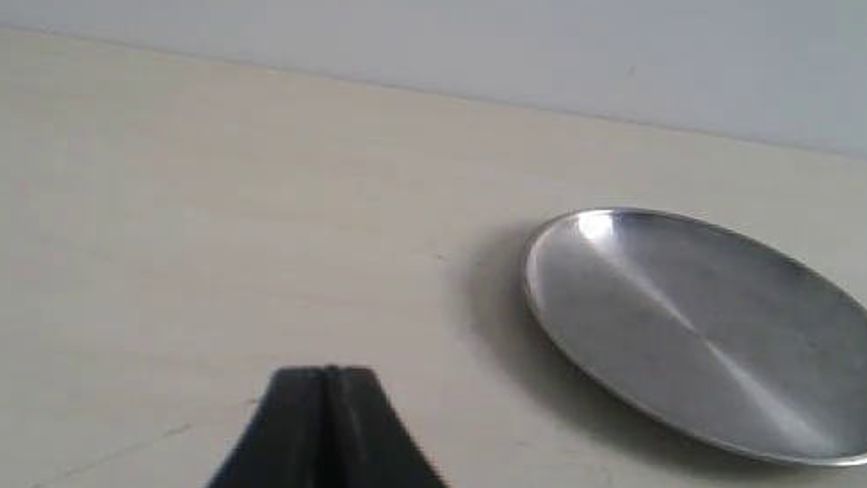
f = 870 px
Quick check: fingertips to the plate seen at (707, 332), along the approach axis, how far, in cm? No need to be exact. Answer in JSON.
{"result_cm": 32}

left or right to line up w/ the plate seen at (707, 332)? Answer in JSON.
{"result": "right"}

